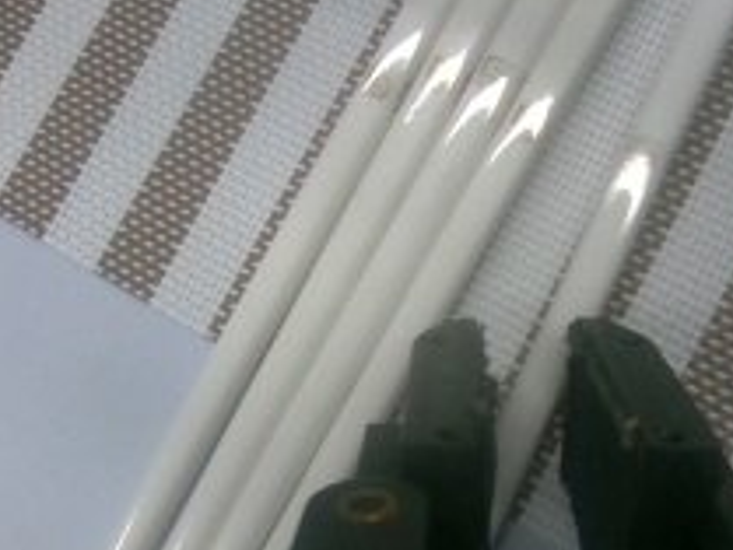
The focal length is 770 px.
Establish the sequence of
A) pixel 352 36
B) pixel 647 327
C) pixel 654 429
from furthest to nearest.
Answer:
pixel 352 36, pixel 647 327, pixel 654 429

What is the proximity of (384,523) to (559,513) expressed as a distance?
0.164ft

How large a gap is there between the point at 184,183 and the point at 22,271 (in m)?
0.032

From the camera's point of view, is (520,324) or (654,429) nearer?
(654,429)

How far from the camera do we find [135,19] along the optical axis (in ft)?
0.457

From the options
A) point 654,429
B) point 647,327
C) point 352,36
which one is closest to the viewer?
point 654,429

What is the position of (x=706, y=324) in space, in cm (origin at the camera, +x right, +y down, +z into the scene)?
(5.0, 0.7, 10.7)

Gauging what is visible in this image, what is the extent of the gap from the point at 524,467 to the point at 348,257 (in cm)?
4.1

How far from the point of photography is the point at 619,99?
0.383 ft

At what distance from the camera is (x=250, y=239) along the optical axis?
0.415 feet

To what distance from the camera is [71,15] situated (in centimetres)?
14.2

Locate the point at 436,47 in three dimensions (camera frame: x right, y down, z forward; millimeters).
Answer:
(11, -34, 118)

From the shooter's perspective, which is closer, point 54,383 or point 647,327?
point 647,327

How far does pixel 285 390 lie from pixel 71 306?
0.042 m

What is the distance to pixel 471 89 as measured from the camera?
4.52 inches

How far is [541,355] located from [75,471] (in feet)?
0.253

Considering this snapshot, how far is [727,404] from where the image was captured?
105 millimetres

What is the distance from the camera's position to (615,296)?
111 mm

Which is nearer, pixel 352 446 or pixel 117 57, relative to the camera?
pixel 352 446

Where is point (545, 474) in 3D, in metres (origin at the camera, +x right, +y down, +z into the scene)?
(0.026, 0.029, 0.108)

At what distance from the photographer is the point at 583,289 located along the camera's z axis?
0.364 ft

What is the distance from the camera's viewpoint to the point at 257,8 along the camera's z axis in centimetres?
13.4

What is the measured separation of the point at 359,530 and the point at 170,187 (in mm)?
82
